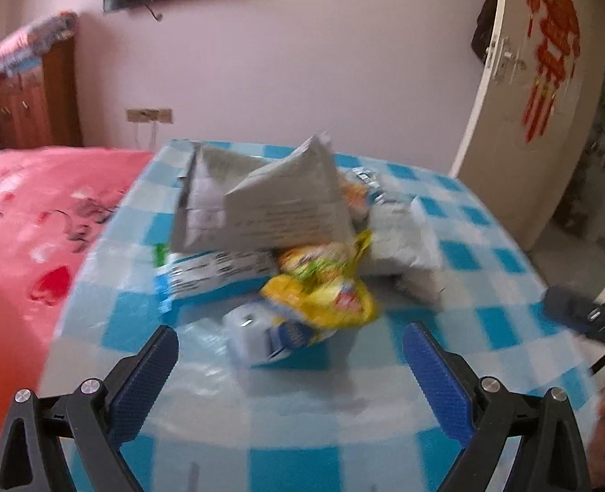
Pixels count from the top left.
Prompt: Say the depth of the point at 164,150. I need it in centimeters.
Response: approx. 38.4 centimeters

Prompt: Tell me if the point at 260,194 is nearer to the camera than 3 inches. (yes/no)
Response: no

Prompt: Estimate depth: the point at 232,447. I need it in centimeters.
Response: approx. 13.2 centimeters

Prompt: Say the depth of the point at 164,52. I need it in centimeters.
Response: approx. 112.8 centimeters

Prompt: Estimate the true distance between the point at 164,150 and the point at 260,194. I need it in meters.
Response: approx. 0.289 meters

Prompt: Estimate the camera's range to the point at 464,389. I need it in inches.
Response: approx. 2.5 inches

